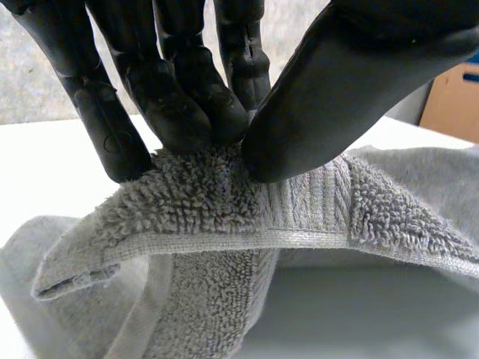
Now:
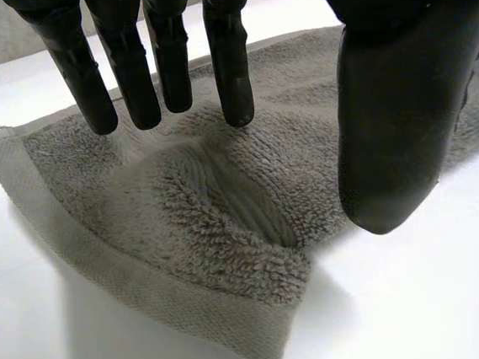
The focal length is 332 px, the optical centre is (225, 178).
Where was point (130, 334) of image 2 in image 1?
out of view
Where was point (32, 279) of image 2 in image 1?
out of view
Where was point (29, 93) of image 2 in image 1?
out of view
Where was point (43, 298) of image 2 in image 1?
out of view
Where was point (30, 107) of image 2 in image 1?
out of view
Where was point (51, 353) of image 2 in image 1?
out of view
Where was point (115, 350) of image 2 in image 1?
out of view
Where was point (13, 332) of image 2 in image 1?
out of view
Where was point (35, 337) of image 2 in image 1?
out of view
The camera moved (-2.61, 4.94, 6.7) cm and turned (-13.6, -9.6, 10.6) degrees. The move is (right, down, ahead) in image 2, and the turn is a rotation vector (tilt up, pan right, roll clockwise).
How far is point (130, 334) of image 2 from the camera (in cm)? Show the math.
In image 1: out of view, so can't triangulate
Depth ≈ 14.6 cm
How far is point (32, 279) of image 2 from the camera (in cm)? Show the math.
In image 1: out of view, so can't triangulate
Depth ≈ 17.3 cm
